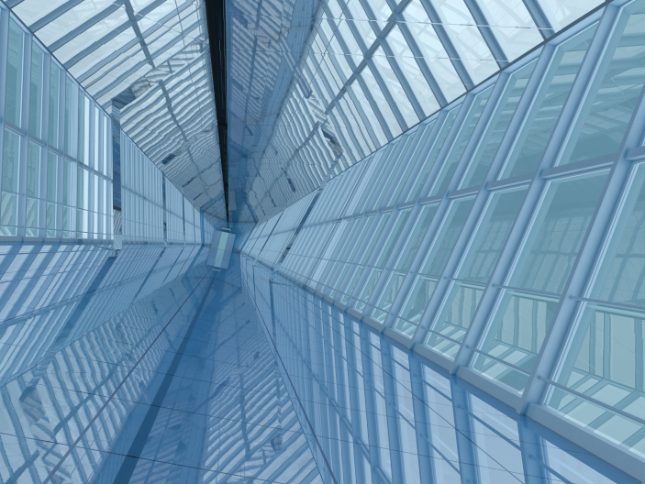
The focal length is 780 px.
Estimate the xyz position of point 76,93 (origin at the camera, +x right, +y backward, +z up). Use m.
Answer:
(-7.50, -23.84, 4.40)

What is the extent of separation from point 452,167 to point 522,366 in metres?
6.88

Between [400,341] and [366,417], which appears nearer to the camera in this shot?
[366,417]

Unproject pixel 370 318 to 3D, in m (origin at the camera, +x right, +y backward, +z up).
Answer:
(0.82, -14.16, -1.22)

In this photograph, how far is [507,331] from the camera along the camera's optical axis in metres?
27.1

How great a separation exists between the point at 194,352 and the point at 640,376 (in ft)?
103

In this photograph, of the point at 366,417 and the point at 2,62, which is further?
the point at 2,62

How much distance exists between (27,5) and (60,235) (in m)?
8.48

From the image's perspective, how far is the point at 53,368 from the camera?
4655 millimetres

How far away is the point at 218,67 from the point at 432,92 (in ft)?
13.9

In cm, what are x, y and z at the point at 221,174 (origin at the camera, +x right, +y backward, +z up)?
(-444, -3516, 292)

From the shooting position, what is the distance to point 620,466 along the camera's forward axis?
5.18 m

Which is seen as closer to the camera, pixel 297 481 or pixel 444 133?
pixel 297 481

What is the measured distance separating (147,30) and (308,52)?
2.78 meters

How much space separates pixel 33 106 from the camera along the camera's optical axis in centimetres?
3275

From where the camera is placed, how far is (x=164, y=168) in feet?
149

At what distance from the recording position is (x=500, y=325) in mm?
26723

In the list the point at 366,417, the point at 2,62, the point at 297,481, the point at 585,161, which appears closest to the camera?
the point at 297,481

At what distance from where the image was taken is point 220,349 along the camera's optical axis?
6.84m

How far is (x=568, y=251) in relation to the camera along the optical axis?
1195 inches

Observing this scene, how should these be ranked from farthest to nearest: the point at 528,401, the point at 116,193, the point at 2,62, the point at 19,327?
the point at 116,193, the point at 2,62, the point at 528,401, the point at 19,327

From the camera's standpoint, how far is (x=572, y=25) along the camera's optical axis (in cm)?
1004

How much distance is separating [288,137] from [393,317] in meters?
10.2
